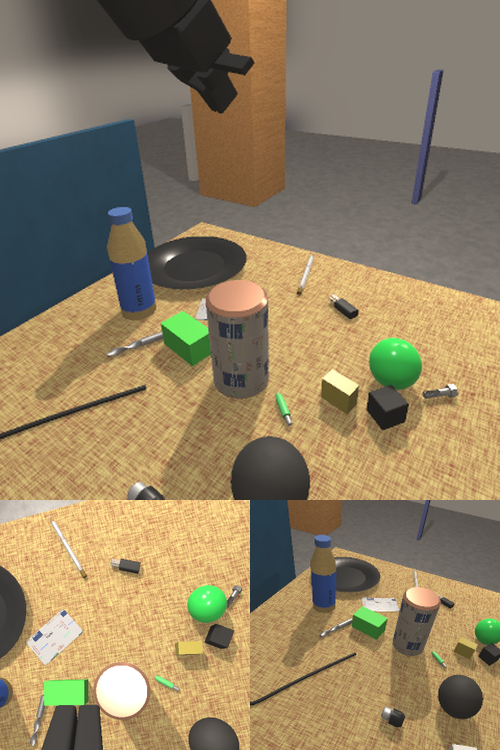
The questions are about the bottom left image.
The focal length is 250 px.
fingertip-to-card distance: 340 mm
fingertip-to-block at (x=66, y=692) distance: 291 mm
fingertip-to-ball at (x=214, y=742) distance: 290 mm
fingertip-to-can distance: 192 mm
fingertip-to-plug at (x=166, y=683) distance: 314 mm
